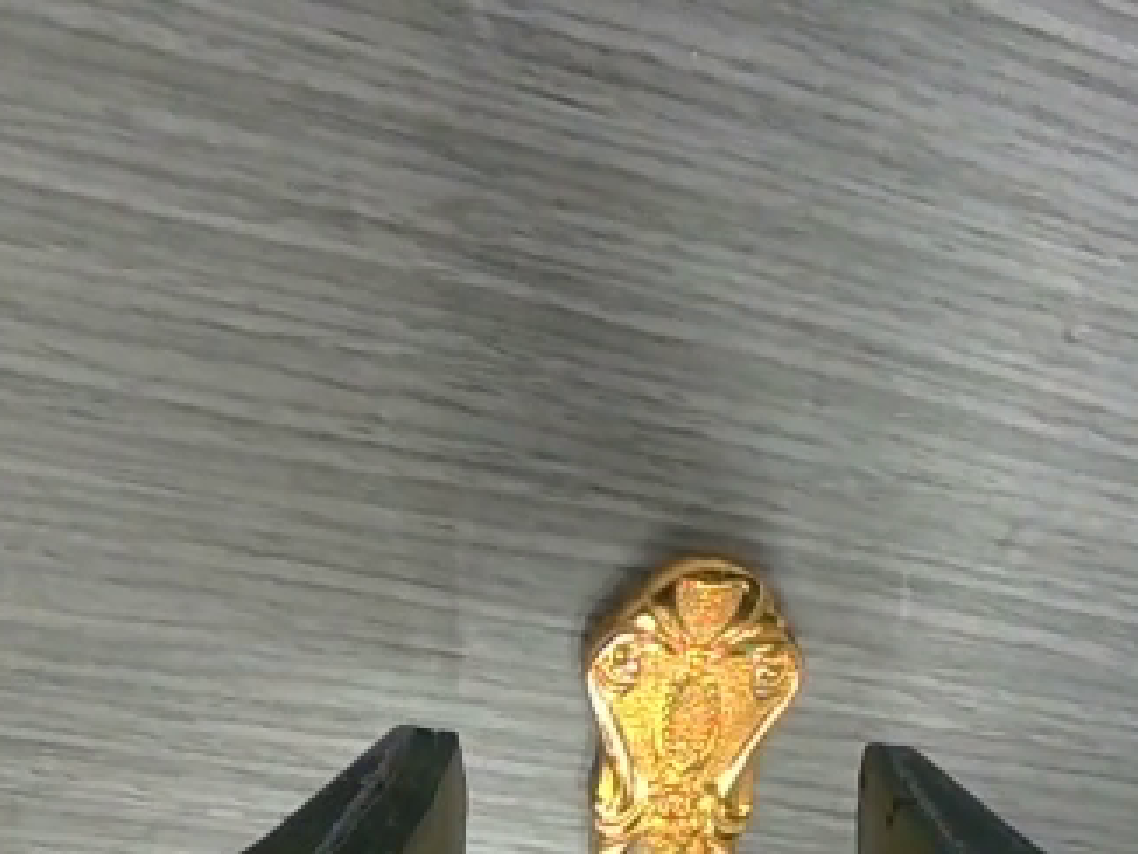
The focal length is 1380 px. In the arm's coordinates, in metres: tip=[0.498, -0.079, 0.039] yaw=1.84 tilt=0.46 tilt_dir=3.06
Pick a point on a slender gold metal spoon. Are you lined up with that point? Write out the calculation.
Slender gold metal spoon: at (695, 673)
Going straight down, the gripper lands at: (634, 694)
Offset right in the picture ≈ 0.008 m
Offset up in the picture ≈ 0.002 m
Picture right, in the arm's axes = (cos(yaw), sin(yaw)) = (cos(1.84), sin(1.84)) = (-0.266, 0.964)
Picture up, in the arm's axes = (-sin(yaw), cos(yaw)) = (-0.964, -0.266)
Move = offset right × picture right + offset up × picture up = 0.008 × (-0.266, 0.964) + 0.002 × (-0.964, -0.266) = (-0.004, 0.007) m
New position = tip + move = (0.498, -0.079) + (-0.004, 0.007) = (0.494, -0.072) m
Distance to move = √((-0.004)² + 0.007²) = 0.008 m
Lined up (within 0.02 m)? 0.008 < 0.02, so yes
